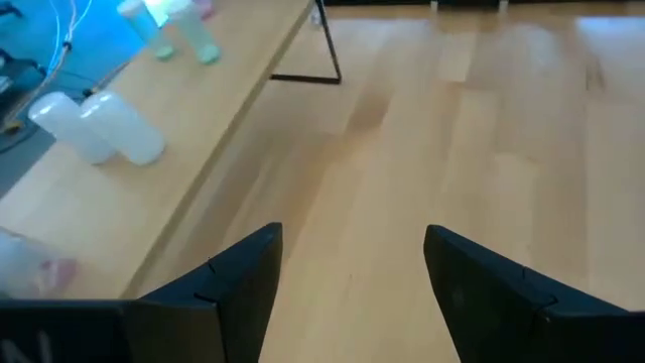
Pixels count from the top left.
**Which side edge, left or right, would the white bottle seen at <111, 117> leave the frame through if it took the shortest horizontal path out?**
Left.

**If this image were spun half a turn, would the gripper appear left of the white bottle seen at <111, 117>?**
Yes.

